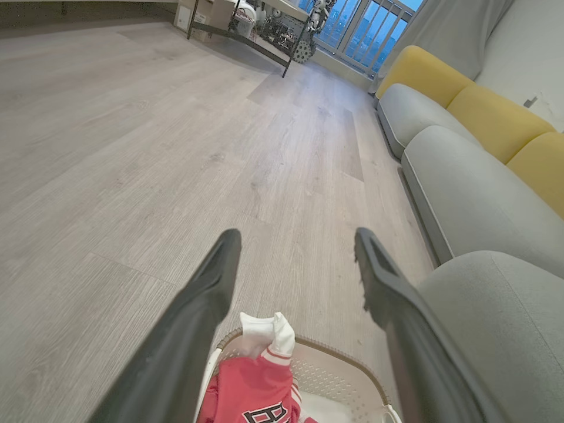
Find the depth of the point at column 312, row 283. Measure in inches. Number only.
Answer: 31.0
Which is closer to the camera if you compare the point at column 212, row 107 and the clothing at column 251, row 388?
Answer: clothing at column 251, row 388
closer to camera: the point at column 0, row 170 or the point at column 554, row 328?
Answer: point at column 554, row 328
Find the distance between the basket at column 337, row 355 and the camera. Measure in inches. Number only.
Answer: 19.2
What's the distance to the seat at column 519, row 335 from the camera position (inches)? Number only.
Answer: 17.9
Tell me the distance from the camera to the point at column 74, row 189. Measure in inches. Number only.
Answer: 27.5
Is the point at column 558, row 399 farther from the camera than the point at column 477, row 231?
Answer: nope
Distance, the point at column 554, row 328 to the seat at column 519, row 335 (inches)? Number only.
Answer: 2.5
